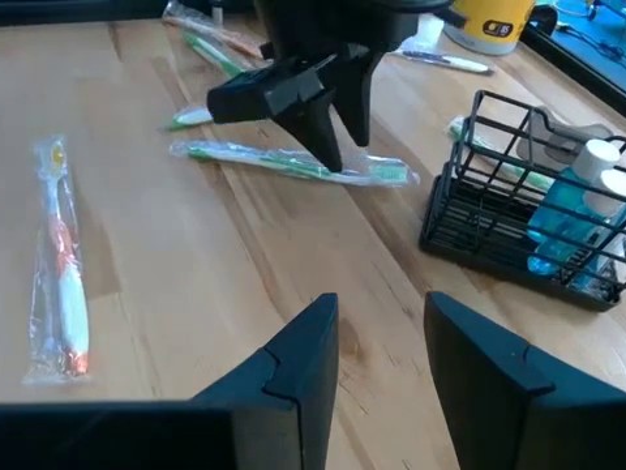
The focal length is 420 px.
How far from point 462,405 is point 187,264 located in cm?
24.2

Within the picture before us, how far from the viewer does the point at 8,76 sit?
0.395 metres

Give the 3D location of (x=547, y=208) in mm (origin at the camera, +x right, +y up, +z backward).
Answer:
(159, 18, -273)

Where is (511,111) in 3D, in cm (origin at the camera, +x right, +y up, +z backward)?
(22.9, 14.2, -46.6)

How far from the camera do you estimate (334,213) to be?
1.101 feet

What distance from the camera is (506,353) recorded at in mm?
68

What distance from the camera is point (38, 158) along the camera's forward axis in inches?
13.18

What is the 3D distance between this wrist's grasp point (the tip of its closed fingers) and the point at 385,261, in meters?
0.206

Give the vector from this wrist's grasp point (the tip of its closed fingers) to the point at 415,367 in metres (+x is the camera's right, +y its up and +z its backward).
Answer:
(0.045, -0.065, -0.152)

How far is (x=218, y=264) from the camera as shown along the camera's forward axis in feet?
0.963

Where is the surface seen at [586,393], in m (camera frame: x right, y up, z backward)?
(0.038, -0.022, -0.055)

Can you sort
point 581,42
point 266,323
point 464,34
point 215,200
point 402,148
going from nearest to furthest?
point 266,323, point 215,200, point 402,148, point 464,34, point 581,42

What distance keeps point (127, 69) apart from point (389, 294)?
33.7 centimetres

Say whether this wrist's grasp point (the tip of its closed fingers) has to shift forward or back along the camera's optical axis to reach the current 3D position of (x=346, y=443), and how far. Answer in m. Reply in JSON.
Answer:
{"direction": "forward", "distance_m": 0.121}

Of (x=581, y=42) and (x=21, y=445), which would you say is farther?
(x=581, y=42)

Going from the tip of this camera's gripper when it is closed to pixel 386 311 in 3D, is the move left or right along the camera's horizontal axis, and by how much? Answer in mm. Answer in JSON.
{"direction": "right", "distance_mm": 31}

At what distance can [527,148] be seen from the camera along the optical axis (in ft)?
0.990

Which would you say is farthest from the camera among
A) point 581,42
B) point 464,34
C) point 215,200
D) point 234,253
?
point 581,42

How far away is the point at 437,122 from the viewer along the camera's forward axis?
0.434 meters

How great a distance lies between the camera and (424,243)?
1.040 feet

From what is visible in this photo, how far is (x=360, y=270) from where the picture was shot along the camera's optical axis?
303mm

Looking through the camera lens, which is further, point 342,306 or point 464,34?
point 464,34

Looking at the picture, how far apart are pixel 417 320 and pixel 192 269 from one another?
156 mm

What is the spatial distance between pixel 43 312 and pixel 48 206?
0.084 meters

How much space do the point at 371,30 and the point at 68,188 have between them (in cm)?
24.0

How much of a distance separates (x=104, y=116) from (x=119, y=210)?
112 mm

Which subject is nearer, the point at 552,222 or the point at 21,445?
the point at 21,445
